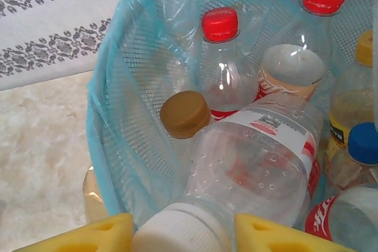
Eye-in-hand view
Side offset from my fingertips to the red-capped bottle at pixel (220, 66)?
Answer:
Right 3.4 cm
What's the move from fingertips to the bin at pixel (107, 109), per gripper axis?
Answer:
Left 4.5 cm, up 1.6 cm, forward 7.4 cm
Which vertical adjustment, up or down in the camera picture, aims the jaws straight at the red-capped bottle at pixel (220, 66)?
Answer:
Up
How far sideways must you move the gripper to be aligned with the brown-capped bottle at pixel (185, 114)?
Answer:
Right 0.2 cm
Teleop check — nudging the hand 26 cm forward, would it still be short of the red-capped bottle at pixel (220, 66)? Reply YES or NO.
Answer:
NO
